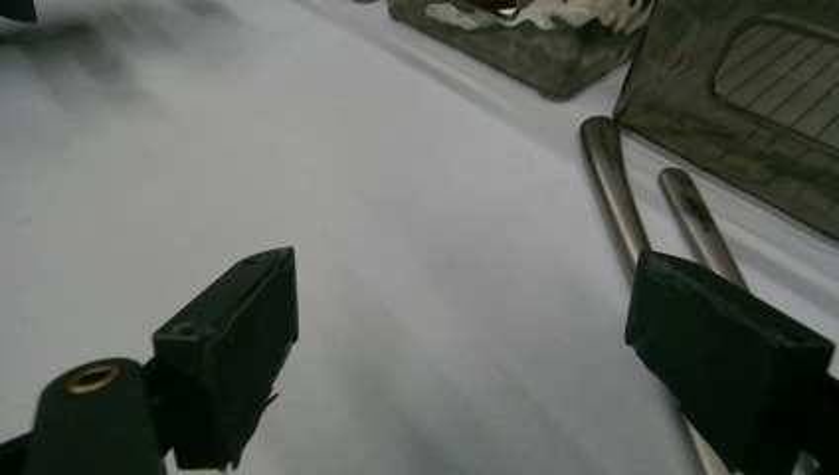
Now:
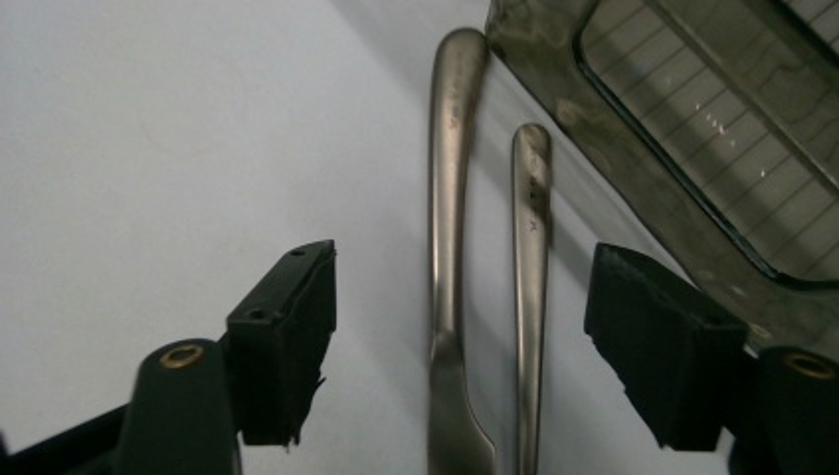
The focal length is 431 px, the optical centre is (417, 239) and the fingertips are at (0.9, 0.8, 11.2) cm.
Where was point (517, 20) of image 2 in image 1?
[647, 94]
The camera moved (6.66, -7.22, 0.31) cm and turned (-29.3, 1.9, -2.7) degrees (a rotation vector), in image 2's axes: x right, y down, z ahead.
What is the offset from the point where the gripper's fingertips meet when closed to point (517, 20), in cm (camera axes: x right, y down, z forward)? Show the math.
Same point in image 1: (647, 94)
Lens distortion: small
Without the rotation = (647, 94) rotated by (29.3, -1.9, 2.7) degrees = (730, -211)
Shift in y = -211 - 20 = -231 px
Pixels from centre = -211 - 239 = -450 px
Depth = (focal length * move down - pixels from centre * move ahead) / shift = (431 * (-7.22) - (-450) * 0.31) / (-231) = (-3111.82 - (-139.5)) / (-231) = -2972.32 / (-231) = 12.9 cm
Right of the camera = (x - centre x) * depth / focal length = (517 - 417) * 12.9 / 431 = 3.0 cm
Down from the camera = (y - centre y) * depth / focal length = (20 - 239) * 12.9 / 431 = -6.6 cm
Offset = (right, down, depth) - fingertips = (3.0, -6.6, 12.9) - (0.9, 0.8, 11.2) = (2.1, -7.4, 1.7) cm
Is that point where the fingertips would close? no
